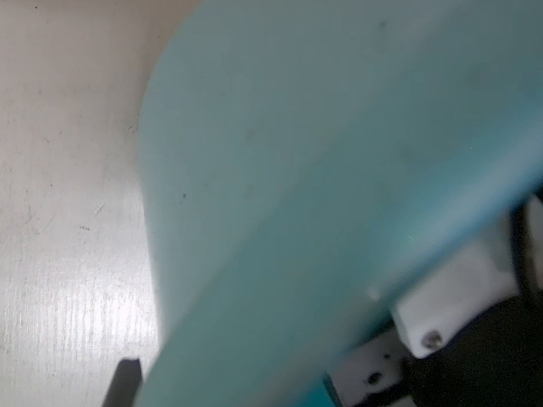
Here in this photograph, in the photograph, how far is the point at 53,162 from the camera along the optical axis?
20.4 centimetres

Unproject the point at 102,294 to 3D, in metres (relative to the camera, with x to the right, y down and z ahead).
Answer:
(-0.109, 0.055, 0.239)

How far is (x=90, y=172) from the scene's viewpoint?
0.709ft

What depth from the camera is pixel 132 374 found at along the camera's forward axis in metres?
0.085

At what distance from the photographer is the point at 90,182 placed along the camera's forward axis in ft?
0.714

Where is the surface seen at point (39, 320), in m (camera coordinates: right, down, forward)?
(-0.145, 0.070, 0.223)

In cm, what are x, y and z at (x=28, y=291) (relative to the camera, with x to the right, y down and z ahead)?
(-14.9, 5.2, 21.5)

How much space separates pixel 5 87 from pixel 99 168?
6.9cm

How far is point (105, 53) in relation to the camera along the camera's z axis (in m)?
0.204

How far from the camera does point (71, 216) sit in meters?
0.217

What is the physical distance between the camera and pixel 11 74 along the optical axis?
0.181 m

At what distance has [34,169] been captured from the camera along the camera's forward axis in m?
0.200

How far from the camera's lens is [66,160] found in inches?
8.16
